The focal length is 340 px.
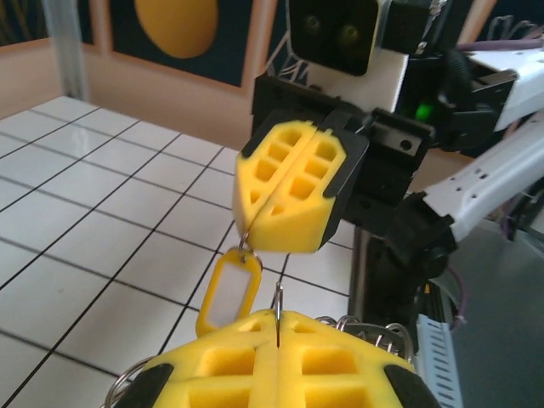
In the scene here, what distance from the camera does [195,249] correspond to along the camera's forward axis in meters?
0.48

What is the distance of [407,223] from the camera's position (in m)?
0.41

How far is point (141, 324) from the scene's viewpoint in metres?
0.38

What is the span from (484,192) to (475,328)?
21.4 cm

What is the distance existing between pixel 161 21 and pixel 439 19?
25.00 inches

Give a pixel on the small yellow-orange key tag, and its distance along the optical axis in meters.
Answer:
[228,293], 0.143 meters

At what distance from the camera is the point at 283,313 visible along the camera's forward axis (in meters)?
0.09

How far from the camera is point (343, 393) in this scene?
0.195 feet

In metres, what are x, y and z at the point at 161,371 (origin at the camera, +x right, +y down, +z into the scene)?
(-0.020, 0.031, 0.062)

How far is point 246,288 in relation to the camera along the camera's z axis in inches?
5.64

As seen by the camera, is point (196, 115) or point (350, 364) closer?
point (350, 364)

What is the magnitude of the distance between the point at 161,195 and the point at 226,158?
17.9 centimetres

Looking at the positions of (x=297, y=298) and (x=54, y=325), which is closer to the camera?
(x=54, y=325)

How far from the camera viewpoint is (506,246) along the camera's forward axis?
638 millimetres

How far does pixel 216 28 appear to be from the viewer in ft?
2.19

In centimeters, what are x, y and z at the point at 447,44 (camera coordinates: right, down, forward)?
(12.3, -11.2, 23.2)

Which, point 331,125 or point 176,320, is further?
point 176,320

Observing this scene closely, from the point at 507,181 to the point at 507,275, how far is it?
280mm
